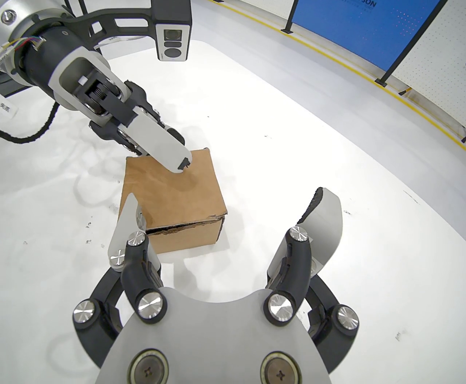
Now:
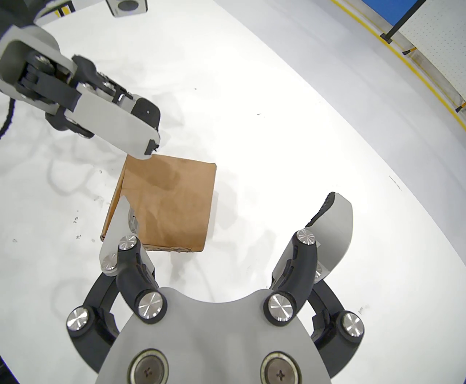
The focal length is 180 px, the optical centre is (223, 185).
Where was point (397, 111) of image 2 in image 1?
[402, 145]
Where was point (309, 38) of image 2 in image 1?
[309, 88]
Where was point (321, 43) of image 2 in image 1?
[320, 91]
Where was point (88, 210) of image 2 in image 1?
[102, 216]
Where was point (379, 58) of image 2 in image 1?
[376, 100]
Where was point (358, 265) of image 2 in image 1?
[384, 282]
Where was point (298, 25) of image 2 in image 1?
[298, 78]
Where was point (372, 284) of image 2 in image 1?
[403, 305]
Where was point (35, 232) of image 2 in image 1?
[47, 235]
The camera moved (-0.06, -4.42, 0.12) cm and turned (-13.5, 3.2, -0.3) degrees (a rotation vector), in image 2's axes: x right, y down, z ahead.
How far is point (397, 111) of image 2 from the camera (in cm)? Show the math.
Match in image 1: (402, 145)
Lens distortion: too large to triangulate
Depth by eye ~ 133.7 cm
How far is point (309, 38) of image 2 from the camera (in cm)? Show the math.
Match in image 1: (309, 88)
Lens distortion: too large to triangulate
Depth by eye ~ 139.9 cm
